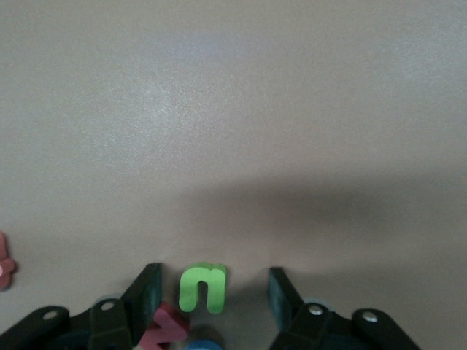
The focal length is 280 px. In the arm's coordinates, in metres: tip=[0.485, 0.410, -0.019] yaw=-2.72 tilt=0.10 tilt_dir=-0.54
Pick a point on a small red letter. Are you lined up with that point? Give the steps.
Small red letter: at (168, 324)
Spot straight below the gripper: (216, 278)
Gap right in the picture ≈ -0.023 m
Gap up in the picture ≈ -0.017 m
Picture right, in the arm's axes = (cos(yaw), sin(yaw)) = (cos(-2.72), sin(-2.72)) = (-0.912, -0.409)
Picture up, in the arm's axes = (-sin(yaw), cos(yaw)) = (0.409, -0.912)
Move = gap right * picture right + gap up * picture up = -0.023 * (-0.912, -0.409) + (-0.017) * (0.409, -0.912) = (0.014, 0.025) m
Target = tip + move = (0.485, 0.410) + (0.014, 0.025) = (0.499, 0.435) m
Length of the move = sqrt(0.014^2 + 0.025^2) = 0.029 m
Lined up (within 0.02 m)? 0.029 >= 0.02, so no
